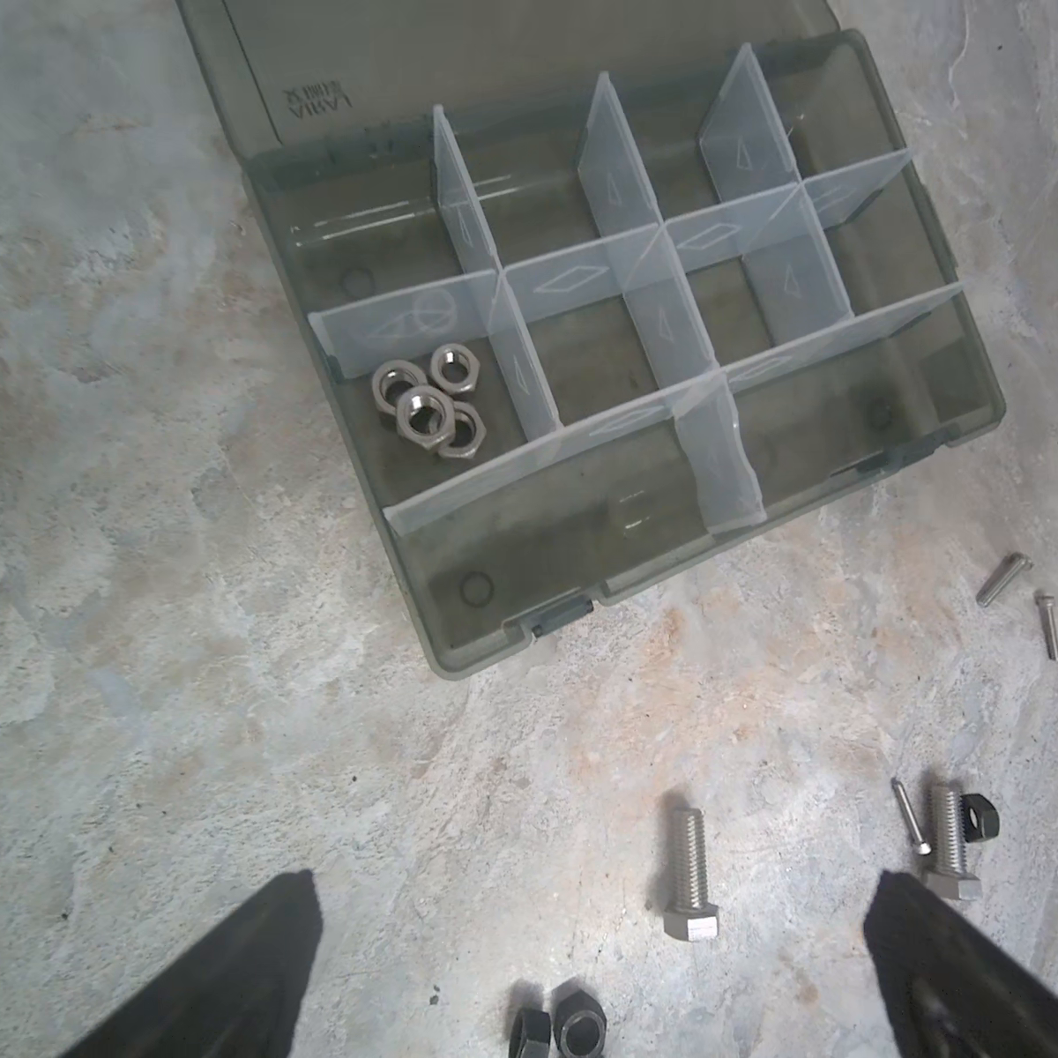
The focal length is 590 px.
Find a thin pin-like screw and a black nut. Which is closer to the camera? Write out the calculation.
Thin pin-like screw: pixel (1014, 563), depth ≈ 34.6 cm
Black nut: pixel (579, 1019), depth ≈ 26.4 cm
Depths: 26.4 < 34.6
Closer to the camera: black nut
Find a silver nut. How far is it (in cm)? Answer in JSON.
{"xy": [426, 406], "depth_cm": 26.4}
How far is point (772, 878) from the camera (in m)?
0.298
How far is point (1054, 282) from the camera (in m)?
0.384
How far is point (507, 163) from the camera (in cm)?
28.4
